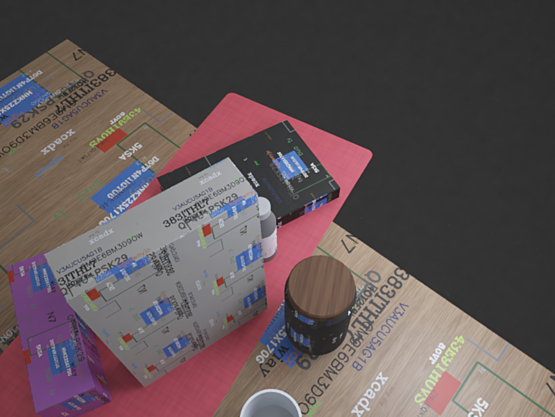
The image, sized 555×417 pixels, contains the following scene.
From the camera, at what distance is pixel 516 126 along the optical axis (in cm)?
209.0

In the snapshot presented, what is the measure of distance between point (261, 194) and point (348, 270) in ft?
0.82

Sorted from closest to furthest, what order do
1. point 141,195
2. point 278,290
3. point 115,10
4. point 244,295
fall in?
point 244,295 → point 278,290 → point 141,195 → point 115,10

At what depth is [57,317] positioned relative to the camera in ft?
2.23

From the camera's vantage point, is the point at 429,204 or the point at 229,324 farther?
the point at 429,204

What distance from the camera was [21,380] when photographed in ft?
2.34

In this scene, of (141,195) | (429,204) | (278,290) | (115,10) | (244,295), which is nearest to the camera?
(244,295)

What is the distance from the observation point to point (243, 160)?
0.88 metres

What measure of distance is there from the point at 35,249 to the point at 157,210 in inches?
16.51

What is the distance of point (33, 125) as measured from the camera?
963 millimetres

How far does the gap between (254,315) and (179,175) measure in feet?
0.88

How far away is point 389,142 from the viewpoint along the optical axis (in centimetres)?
205.6

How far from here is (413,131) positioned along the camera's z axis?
2083mm

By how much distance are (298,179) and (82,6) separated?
7.123 feet

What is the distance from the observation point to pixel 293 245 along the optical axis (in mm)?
818

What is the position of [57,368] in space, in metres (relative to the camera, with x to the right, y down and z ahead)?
(-0.271, 0.197, 0.643)

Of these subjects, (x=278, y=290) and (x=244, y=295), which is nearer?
(x=244, y=295)

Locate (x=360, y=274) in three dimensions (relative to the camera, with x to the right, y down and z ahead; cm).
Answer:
(12.5, 9.9, 79.0)

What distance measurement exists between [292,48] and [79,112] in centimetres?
154.7

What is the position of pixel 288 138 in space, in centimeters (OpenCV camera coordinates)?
(2.0, -12.0, 89.9)

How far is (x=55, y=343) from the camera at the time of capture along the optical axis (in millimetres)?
661

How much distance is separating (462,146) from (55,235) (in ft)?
5.38

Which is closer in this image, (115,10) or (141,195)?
(141,195)
